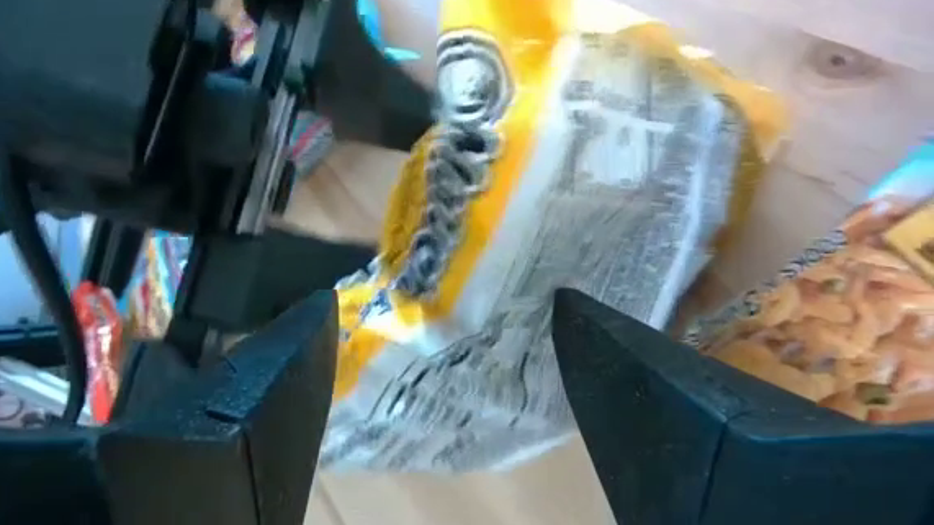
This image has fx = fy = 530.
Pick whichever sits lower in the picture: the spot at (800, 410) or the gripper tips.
The spot at (800, 410) is lower in the picture.

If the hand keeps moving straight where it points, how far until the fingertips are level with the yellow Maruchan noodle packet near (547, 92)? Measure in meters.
0.010 m more.

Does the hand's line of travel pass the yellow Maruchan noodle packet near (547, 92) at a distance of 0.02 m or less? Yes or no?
no

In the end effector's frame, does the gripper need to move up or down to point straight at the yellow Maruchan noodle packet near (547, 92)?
Go up.

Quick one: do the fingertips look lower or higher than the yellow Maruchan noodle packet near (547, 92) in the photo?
In the photo, the fingertips appear lower than the yellow Maruchan noodle packet near (547, 92).

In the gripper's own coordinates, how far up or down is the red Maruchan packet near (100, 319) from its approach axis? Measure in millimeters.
You'd move 147 mm down.

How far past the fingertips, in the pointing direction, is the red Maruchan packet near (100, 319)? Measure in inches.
9.9 in from the fingertips.

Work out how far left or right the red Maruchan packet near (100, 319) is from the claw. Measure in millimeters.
That's 240 mm to the left.

